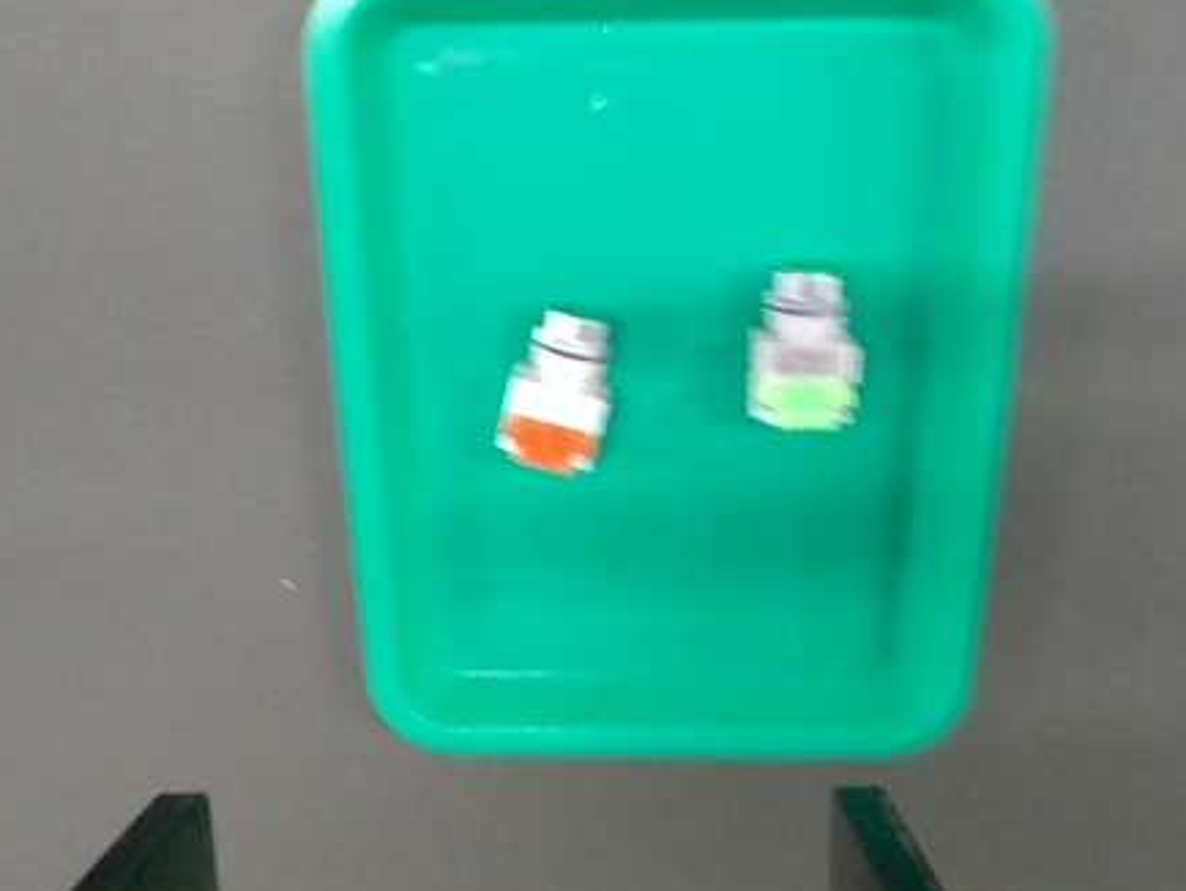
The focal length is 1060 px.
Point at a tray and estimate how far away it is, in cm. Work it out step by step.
Pixel: (668, 97)
Edges: (332, 349), (1017, 349)
Size in the image = 1017 - 332 = 685 px
Real size ≈ 26.4 cm
Distance = focal length * real size / size in the image = 1060 * 26.4 / 685 = 40.9 cm
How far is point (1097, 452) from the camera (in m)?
0.450
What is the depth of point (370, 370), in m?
0.413
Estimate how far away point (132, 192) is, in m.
0.423
